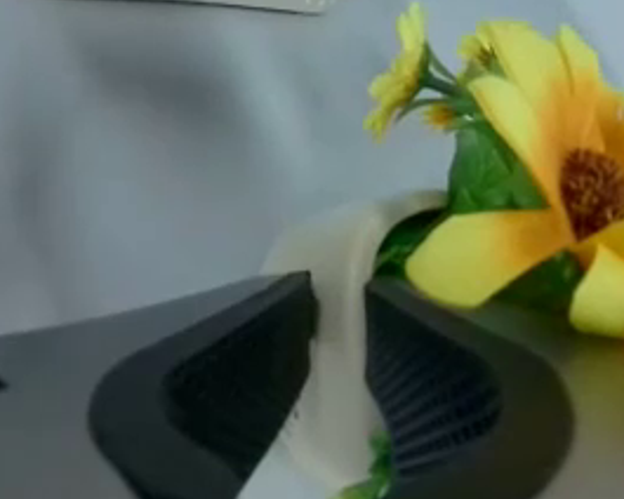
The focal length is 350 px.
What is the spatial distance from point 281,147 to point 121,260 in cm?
9.5

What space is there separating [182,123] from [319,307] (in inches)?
4.40

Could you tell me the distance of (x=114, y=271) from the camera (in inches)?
5.81

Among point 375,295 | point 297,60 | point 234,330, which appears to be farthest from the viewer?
point 297,60

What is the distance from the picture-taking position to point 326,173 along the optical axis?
19.4 centimetres

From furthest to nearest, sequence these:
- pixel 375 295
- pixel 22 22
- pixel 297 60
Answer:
pixel 297 60 → pixel 22 22 → pixel 375 295

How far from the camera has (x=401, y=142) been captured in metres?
0.219

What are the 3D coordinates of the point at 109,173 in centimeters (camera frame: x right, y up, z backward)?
(-9.2, 2.9, -15.0)

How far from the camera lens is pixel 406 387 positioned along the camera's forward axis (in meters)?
0.098

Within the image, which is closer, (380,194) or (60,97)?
(60,97)

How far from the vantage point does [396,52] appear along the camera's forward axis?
0.234 meters

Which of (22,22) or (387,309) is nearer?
(387,309)

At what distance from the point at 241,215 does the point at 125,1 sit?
5.50 inches

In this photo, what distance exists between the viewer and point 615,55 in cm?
45.1

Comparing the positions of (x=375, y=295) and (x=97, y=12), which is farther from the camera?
(x=97, y=12)

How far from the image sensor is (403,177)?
214mm

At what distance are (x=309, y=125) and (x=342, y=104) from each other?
30mm

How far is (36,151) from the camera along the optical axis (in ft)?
0.450

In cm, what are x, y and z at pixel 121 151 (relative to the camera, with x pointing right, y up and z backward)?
(-8.9, 3.9, -15.3)

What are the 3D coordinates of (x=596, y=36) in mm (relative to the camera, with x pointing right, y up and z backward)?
(542, 353, -458)

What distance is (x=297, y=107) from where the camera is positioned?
0.193m

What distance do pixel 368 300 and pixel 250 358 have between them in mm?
39

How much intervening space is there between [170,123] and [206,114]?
1.9 centimetres
